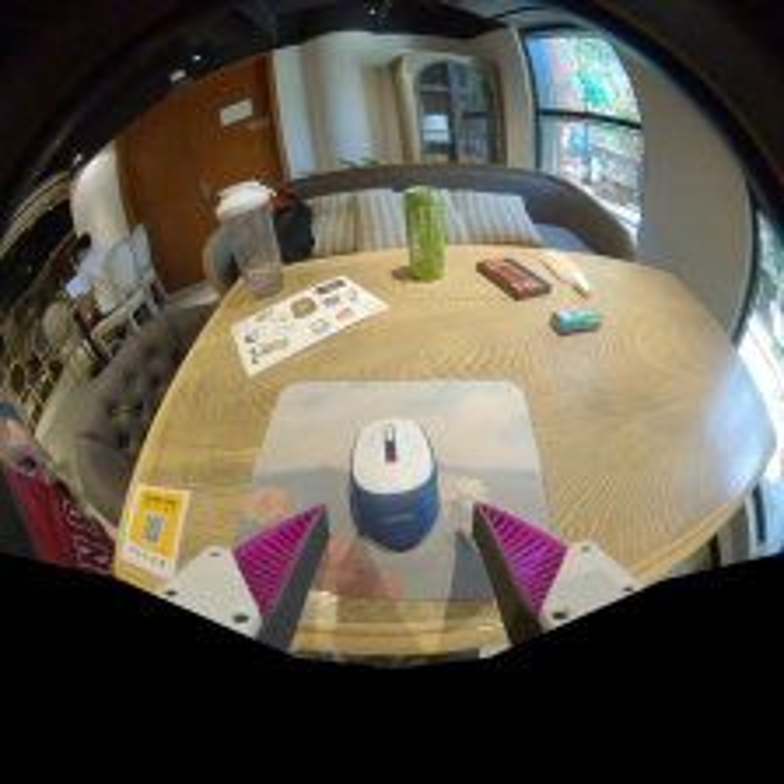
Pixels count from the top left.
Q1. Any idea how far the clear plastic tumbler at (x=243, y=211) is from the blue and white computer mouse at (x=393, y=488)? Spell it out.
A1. Forty-four centimetres.

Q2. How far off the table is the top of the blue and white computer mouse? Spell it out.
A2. Four centimetres.

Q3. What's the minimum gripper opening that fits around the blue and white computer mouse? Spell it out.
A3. Six centimetres.

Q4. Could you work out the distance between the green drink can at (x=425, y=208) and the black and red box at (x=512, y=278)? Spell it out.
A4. Eighteen centimetres.

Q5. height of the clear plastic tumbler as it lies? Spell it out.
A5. Twenty centimetres.

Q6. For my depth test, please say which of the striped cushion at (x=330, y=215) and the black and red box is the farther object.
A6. The striped cushion.

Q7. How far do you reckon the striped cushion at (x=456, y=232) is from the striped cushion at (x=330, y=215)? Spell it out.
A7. Fifty-eight centimetres.

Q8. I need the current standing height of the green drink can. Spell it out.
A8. Fourteen centimetres.

